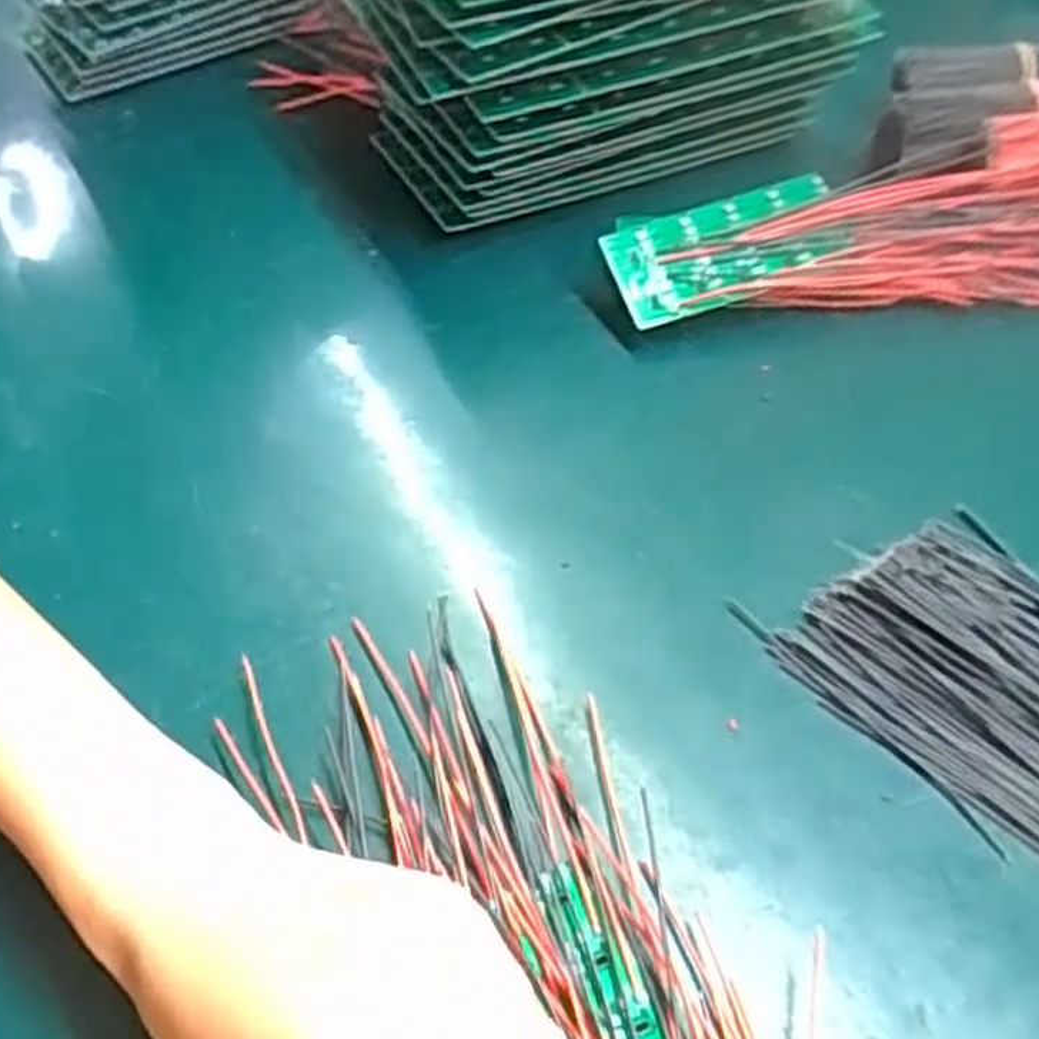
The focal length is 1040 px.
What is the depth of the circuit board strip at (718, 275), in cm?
44.2
